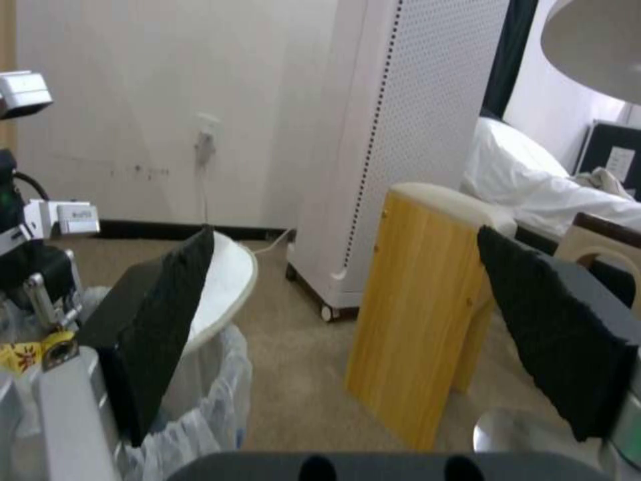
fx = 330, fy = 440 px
Next: the spot at pixel 318,95 or the spot at pixel 403,172, which is closer to the camera?
Answer: spot at pixel 403,172
How far off is the spot at pixel 222,172 from whoever took this picture in centimeters?
Answer: 129.2
Estimate depth: the spot at pixel 413,122. (in centimeters)
Answer: 99.2
Guess how far the spot at pixel 473,59 is from the lens. (in centimeters)
Answer: 105.3
Compute the depth of the spot at pixel 441,123 in camera coordinates. (in centimeters)
Answer: 106.5
